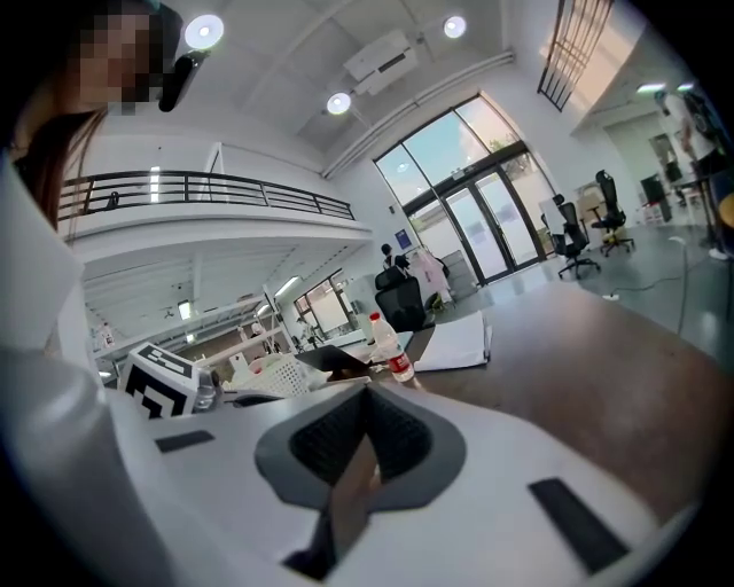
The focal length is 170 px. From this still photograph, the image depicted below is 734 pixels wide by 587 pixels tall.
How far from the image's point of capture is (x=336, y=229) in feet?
10.682

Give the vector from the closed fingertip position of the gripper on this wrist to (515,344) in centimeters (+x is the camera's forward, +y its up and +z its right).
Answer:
(25.3, -7.1, 38.6)

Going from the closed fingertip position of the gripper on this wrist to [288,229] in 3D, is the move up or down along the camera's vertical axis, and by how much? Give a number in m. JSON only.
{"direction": "up", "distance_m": 1.048}

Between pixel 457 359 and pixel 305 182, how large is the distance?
4504 millimetres

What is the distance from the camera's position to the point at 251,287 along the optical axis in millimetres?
3675

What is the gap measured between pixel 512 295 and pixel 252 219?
3985 mm

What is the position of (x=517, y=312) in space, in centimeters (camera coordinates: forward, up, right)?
(48.2, -5.4, 50.9)

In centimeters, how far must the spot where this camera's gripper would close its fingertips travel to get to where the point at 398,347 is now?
39.6

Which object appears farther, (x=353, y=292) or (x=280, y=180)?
(x=353, y=292)

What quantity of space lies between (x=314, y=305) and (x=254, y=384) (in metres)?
5.465

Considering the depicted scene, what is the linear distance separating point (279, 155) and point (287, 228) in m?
2.387

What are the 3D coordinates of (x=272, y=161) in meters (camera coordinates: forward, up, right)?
(2.913, 2.968, -2.105)

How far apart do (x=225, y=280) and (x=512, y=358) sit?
4021mm

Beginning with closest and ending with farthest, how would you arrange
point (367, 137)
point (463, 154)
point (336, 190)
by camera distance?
1. point (463, 154)
2. point (367, 137)
3. point (336, 190)

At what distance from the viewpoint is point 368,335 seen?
4521mm

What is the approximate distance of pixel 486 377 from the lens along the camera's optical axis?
0.321 meters

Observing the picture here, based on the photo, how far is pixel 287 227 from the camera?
2.341 metres

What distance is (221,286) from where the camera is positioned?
9.302ft

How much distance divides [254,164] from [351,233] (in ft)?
8.121

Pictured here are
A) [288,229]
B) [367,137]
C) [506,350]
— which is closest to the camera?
[506,350]

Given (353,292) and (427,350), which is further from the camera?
(353,292)

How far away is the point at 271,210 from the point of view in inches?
83.59

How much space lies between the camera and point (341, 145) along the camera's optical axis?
12.396ft

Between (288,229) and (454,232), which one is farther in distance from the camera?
(454,232)

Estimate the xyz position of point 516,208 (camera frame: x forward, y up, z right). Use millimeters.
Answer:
(2829, 1928, 3213)

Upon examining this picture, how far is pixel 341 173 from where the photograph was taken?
4.258 m

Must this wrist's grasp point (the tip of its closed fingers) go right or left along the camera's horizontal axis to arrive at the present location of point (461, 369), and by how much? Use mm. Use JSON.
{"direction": "right", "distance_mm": 247}
